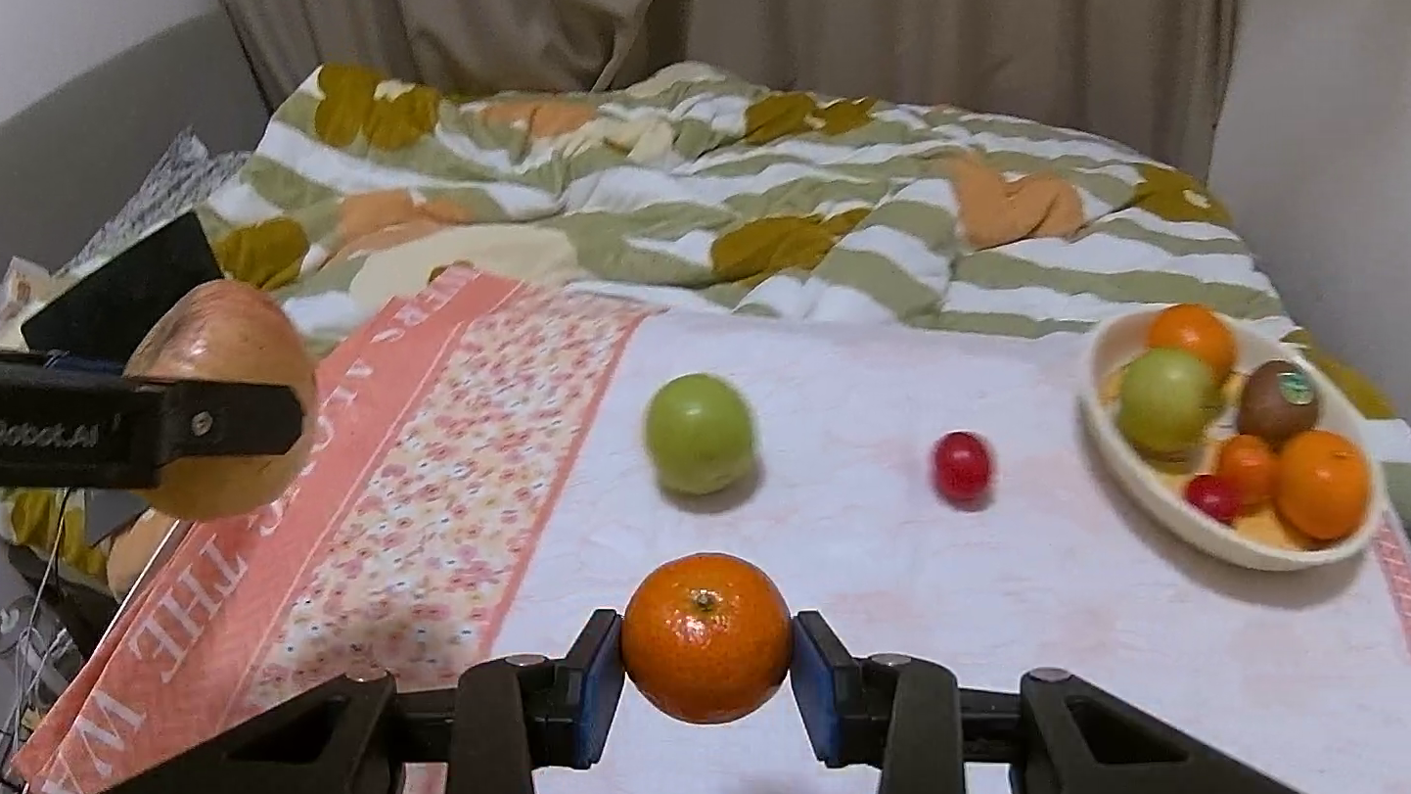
Judged by actual dimensions rather than image size, the smaller of the red cherry tomato at [961, 464] and the green apple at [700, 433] is the red cherry tomato.
Which way the red cherry tomato at [961, 464] moves to reach the green apple, left or right in the image: left.
Measured against the bowl at [1151, 486], the green apple falls to the left in the image.
